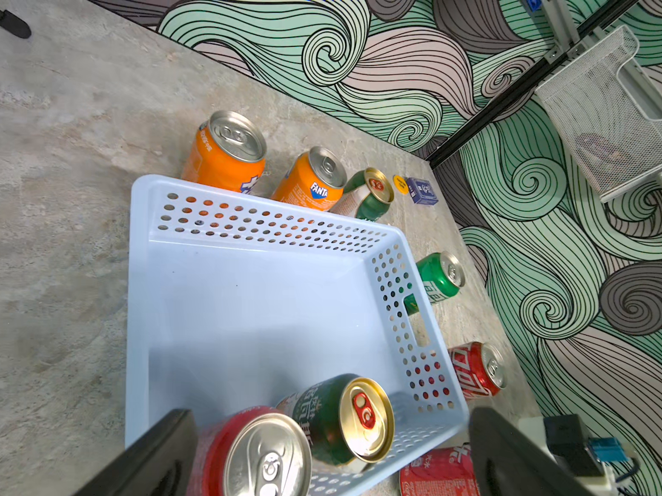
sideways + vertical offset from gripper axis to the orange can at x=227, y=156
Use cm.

9.1 to the left; 5.1 up

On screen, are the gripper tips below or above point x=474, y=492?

above

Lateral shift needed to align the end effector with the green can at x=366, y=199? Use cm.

4.6 to the right

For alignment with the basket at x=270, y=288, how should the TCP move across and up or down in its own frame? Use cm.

7.3 to the left; 9.5 down

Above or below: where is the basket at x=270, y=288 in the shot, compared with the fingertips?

above

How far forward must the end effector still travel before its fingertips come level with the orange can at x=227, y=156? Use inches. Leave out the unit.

7.8

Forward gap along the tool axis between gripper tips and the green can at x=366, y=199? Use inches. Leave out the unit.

11.8

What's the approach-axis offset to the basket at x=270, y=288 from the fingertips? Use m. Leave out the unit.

0.229

